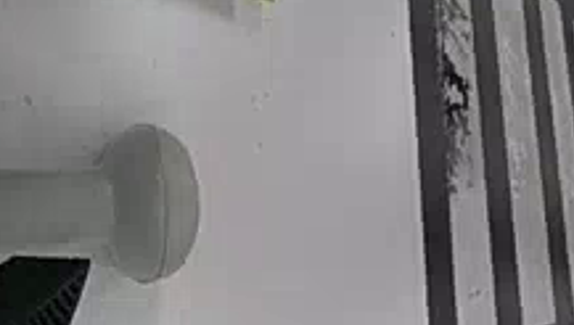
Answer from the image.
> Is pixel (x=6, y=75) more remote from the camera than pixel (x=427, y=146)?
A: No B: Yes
A
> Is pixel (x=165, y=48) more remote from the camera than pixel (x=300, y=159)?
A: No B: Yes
A
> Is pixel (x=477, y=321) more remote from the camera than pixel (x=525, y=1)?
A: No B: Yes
A
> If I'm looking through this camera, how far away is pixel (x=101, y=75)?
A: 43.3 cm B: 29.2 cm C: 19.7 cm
B
